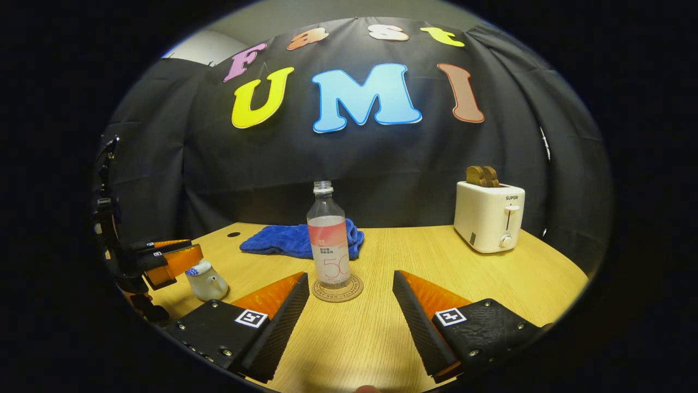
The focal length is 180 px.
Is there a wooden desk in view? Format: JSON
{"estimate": true}
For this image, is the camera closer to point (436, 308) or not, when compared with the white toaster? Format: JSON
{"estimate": true}
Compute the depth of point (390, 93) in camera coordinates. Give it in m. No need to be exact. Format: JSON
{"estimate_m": 0.47}
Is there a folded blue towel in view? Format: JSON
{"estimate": true}
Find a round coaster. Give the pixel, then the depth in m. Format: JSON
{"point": [340, 293], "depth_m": 0.25}
